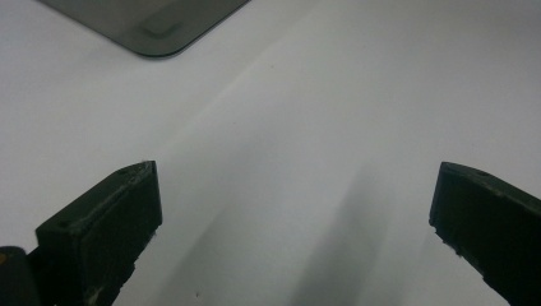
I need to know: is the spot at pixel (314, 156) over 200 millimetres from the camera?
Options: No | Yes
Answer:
No
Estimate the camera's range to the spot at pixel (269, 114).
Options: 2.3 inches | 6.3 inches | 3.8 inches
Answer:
6.3 inches
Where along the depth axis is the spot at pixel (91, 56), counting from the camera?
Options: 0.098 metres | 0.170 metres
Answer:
0.170 metres
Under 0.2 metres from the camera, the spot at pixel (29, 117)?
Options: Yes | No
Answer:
Yes
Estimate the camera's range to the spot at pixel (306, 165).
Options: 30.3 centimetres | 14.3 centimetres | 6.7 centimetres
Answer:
14.3 centimetres
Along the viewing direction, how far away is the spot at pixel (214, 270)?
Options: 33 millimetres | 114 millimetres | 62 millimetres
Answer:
114 millimetres
